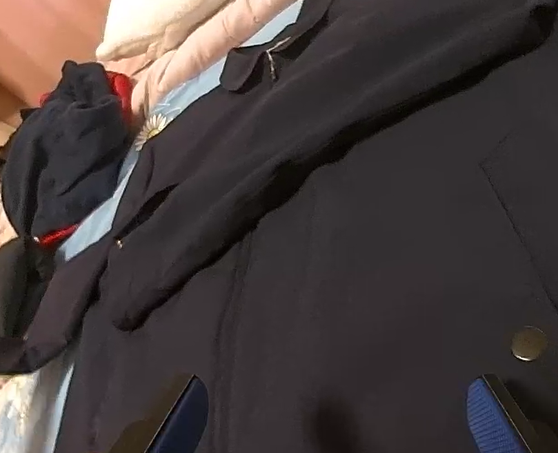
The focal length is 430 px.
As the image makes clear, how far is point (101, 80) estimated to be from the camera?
62.3cm

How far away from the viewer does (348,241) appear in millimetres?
185

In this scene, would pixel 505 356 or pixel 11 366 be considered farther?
pixel 11 366

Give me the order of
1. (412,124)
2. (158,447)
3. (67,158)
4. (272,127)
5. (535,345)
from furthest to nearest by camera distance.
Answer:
(67,158) → (272,127) → (412,124) → (535,345) → (158,447)

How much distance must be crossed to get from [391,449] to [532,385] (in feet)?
0.158

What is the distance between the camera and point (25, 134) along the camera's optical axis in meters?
0.591

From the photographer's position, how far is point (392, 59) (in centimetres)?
22.0

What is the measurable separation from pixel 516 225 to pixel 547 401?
62mm

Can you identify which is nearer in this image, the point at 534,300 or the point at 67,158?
the point at 534,300

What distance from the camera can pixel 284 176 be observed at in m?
0.243

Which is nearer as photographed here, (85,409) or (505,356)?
(505,356)

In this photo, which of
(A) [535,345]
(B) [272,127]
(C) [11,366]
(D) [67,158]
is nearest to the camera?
(A) [535,345]

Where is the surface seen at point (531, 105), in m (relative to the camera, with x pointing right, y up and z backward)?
(0.103, 0.054, -0.153)

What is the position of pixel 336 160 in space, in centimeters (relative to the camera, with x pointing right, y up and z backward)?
(3.1, 3.6, -23.0)

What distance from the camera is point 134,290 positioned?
0.300 metres

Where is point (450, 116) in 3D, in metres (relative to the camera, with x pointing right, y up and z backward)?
(0.078, 0.053, -0.185)

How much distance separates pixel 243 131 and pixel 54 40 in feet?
3.948

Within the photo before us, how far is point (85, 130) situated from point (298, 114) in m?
0.426

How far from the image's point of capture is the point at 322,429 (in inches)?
5.46

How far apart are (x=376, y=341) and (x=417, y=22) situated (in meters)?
0.179

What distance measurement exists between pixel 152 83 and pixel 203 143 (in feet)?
1.000

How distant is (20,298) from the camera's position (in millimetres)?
555

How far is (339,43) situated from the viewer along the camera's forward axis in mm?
250
